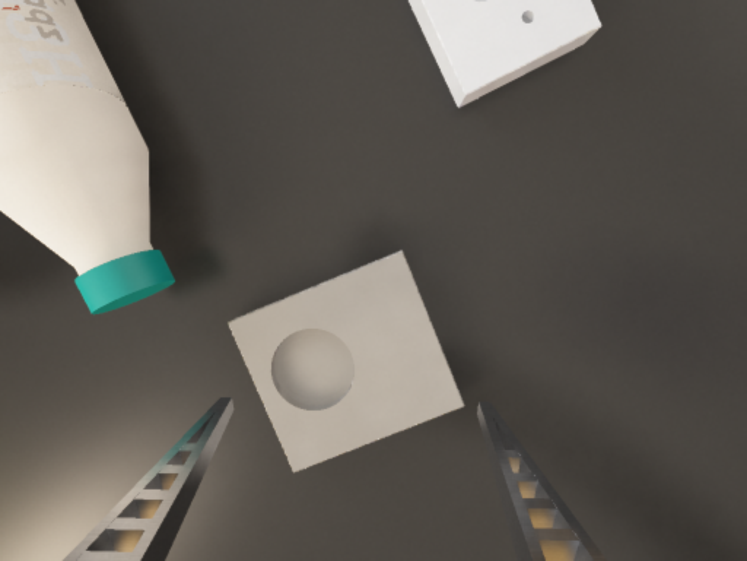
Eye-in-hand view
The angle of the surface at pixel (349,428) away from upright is 90 deg.
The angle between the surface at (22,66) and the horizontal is 34 deg.
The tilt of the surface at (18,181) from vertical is 66 deg.
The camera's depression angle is 85 deg.
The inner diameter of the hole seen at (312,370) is 4 centimeters.
